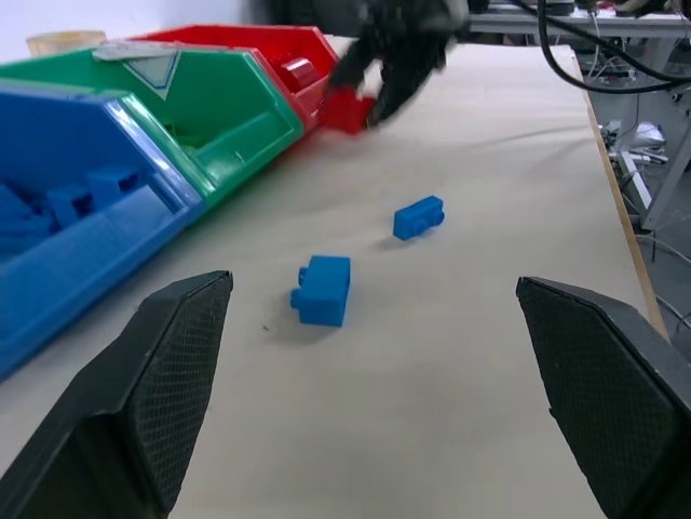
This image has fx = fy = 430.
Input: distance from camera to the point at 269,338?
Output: I'd estimate 18 centimeters.
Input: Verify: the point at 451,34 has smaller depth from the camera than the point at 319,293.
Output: No
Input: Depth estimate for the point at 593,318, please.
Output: Estimated at 7 centimeters.
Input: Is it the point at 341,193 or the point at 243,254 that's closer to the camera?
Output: The point at 243,254 is nearer the lens.
